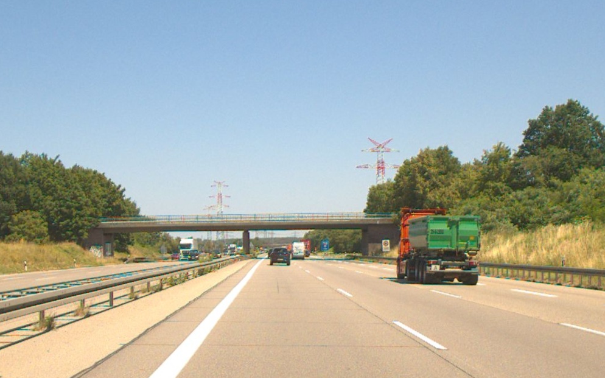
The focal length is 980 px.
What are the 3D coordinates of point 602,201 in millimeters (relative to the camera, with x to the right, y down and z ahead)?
(22311, 861, 73321)

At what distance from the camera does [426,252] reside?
4963cm

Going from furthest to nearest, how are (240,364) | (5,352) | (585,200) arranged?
(585,200) → (5,352) → (240,364)

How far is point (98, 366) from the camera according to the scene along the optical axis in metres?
12.6

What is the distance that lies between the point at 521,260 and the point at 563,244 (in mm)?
6990

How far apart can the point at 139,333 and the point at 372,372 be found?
21.8 feet

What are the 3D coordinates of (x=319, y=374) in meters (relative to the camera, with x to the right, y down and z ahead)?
(0.21, 2.17, 11.97)

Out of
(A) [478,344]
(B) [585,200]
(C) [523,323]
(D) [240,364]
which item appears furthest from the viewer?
(B) [585,200]

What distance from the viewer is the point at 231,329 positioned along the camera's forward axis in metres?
18.6

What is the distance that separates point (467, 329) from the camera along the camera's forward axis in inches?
759

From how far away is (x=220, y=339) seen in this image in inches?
648

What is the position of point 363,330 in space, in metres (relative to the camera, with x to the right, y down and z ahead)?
(1.17, 2.58, 18.64)

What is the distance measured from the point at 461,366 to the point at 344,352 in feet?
6.83

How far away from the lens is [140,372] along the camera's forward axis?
12.1 metres

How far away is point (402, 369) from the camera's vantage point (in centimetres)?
1261

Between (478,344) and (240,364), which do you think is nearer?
(240,364)

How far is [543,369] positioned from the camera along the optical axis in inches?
507

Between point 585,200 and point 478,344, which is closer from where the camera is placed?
point 478,344

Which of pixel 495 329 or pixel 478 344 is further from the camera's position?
pixel 495 329

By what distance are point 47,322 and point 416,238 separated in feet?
112

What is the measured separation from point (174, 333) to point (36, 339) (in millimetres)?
2518

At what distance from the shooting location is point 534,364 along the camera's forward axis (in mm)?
13248

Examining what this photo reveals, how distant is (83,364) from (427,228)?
35.2 m
